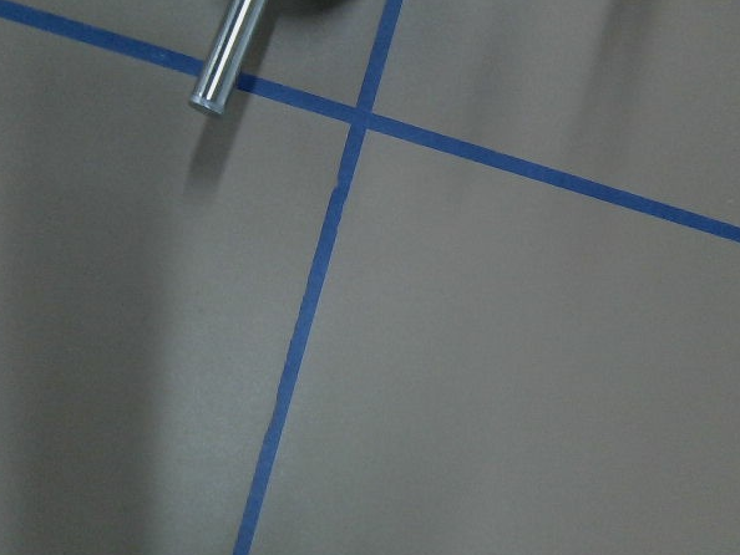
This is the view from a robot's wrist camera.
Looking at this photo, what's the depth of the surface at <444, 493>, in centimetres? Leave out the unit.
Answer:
39.0
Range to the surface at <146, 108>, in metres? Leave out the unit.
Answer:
0.327
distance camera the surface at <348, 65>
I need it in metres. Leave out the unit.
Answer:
0.342
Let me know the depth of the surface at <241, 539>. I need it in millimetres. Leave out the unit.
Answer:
371
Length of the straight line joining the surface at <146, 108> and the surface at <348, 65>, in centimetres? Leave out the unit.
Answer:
11.9
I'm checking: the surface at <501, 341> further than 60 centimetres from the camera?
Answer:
no
